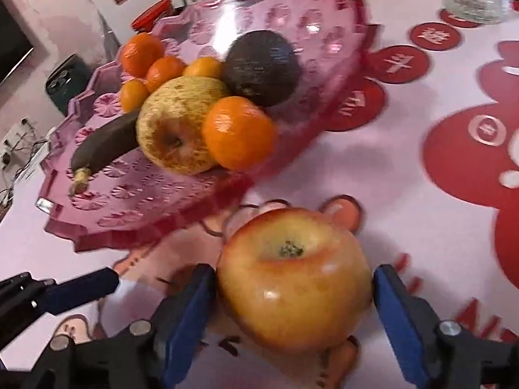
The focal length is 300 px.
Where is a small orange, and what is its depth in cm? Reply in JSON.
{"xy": [238, 133], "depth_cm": 14.4}
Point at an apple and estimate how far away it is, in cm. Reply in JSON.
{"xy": [294, 276], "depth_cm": 10.1}
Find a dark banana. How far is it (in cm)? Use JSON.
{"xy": [113, 140], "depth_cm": 19.7}
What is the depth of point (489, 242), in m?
0.137
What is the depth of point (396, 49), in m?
0.242
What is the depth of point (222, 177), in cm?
19.5
